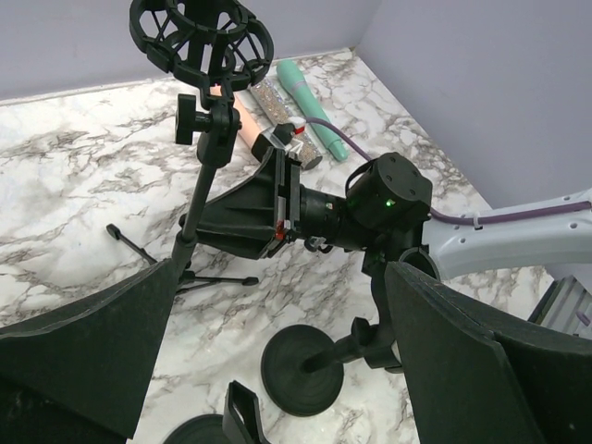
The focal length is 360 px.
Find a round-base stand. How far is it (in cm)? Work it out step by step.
Pixel: (302, 393)
Opposite edges: (284, 328), (318, 412)
Size in pixels = sqrt((318 - 284)^2 + (412 - 328)^2) = 91 px
Physical size: about 10.7 cm
Depth = focal length * physical size / size in pixels = 360 * 10.7 / 91 = 42.3 cm
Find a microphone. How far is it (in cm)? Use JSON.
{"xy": [290, 76], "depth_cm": 69.9}
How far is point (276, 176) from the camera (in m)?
0.362
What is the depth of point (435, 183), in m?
0.768
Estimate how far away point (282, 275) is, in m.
0.518
